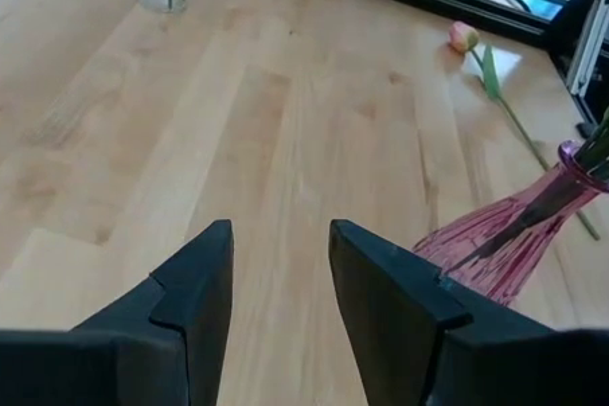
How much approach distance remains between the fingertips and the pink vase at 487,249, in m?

Estimated 0.140 metres.

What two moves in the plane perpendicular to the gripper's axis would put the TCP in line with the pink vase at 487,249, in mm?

Go 142 millimetres to the right and 82 millimetres down.

